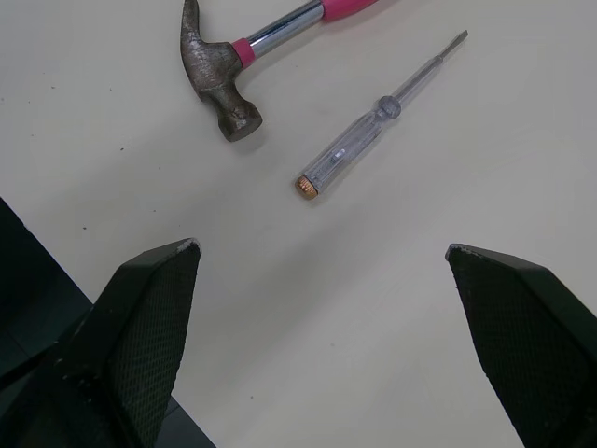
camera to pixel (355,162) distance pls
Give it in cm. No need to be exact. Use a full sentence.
Pixel (355,162) has a depth from the camera of 20 centimeters.

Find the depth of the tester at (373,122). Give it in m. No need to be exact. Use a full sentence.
Looking through the camera, the tester at (373,122) is about 0.20 meters away.

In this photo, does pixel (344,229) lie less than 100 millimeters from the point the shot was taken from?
no

